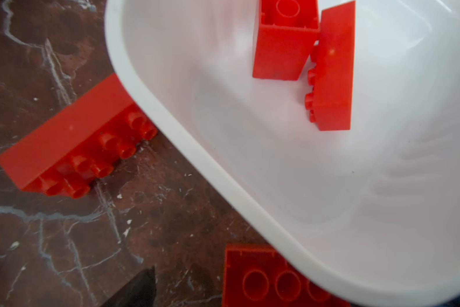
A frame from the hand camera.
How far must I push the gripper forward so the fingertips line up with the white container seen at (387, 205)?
About 2.4 cm.
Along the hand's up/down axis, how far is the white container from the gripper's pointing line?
That's 2.2 cm up, gripper frame.
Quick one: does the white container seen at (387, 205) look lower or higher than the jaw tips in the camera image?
The white container seen at (387, 205) is higher in the camera image.
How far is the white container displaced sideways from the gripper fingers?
For the white container: 7.6 cm right.
